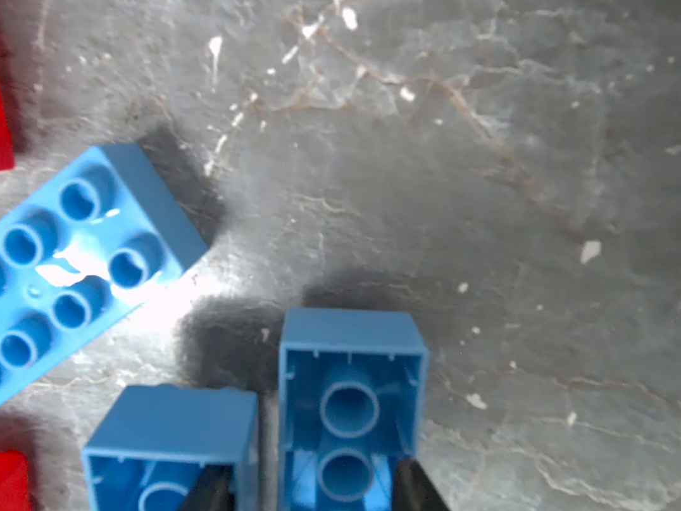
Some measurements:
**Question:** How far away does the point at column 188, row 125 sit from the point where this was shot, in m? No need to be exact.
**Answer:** 0.10 metres

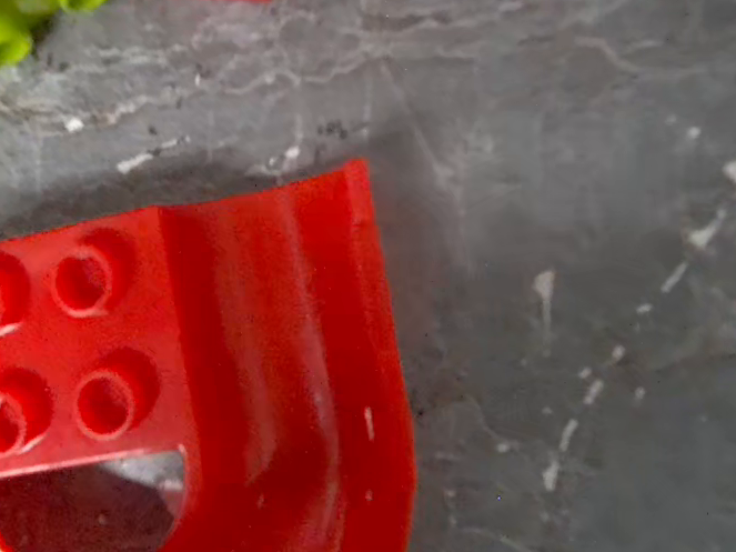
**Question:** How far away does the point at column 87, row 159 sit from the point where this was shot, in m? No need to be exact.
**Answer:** 0.12 metres

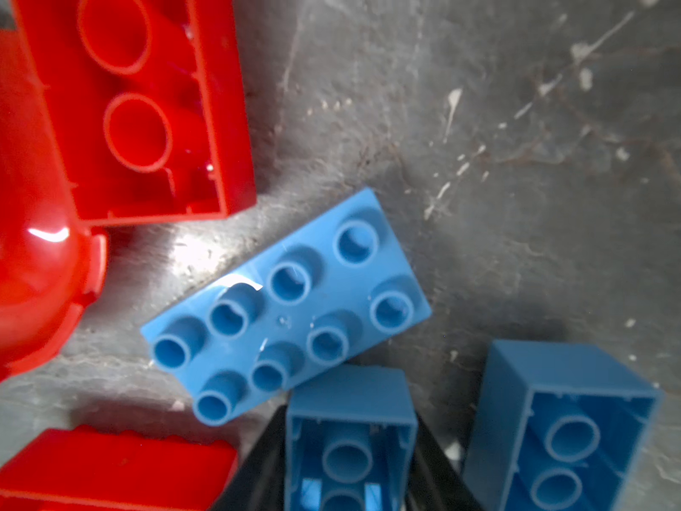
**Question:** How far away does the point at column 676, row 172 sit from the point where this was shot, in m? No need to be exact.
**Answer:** 0.07 metres

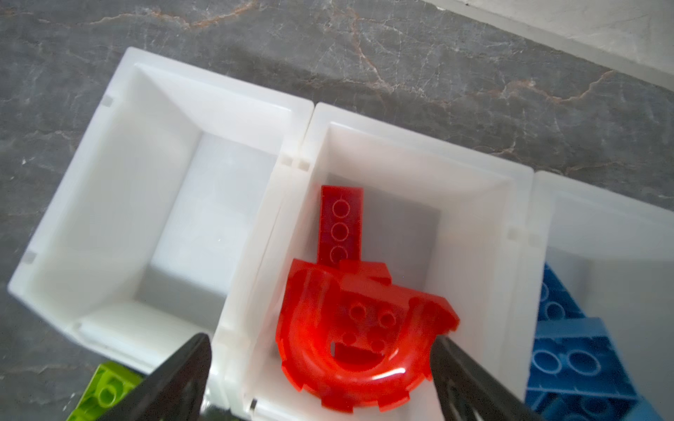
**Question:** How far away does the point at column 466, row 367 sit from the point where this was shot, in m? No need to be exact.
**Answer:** 0.08 metres

